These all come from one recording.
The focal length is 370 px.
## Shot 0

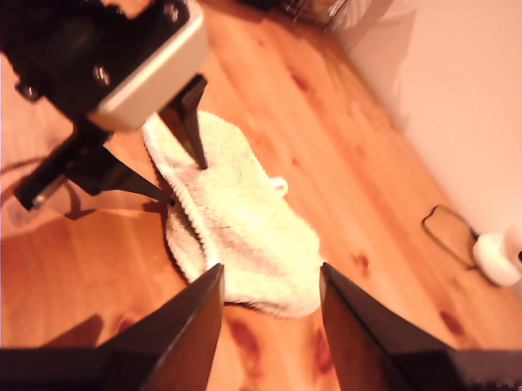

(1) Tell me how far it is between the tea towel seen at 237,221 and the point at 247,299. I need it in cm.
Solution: 6.6 cm
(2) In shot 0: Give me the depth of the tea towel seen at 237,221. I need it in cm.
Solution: 31.3 cm
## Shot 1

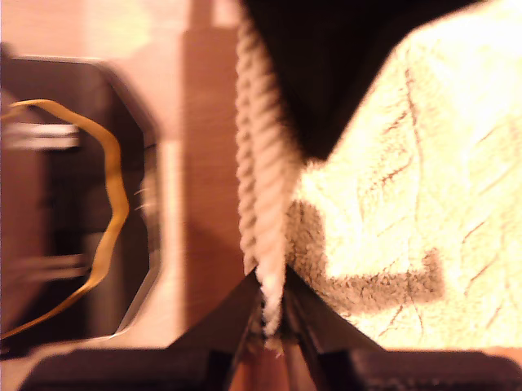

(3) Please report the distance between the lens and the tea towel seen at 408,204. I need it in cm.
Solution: 14.4 cm
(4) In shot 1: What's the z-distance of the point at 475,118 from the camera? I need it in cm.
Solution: 15.1 cm
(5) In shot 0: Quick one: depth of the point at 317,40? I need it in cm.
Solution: 74.7 cm
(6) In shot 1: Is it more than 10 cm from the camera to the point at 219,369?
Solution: nope
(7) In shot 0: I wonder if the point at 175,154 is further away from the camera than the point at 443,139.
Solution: nope
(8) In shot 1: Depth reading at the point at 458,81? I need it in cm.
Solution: 14.9 cm
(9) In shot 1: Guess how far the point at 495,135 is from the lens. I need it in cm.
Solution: 15.3 cm
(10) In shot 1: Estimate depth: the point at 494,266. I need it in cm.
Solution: 15.3 cm
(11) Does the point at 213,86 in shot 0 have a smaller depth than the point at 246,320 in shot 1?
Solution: nope
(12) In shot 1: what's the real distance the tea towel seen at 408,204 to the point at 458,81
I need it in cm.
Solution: 5.4 cm
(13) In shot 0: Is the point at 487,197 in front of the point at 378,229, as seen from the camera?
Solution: nope
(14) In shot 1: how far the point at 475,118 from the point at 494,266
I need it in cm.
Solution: 6.1 cm
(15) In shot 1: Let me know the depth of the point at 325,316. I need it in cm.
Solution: 9.2 cm
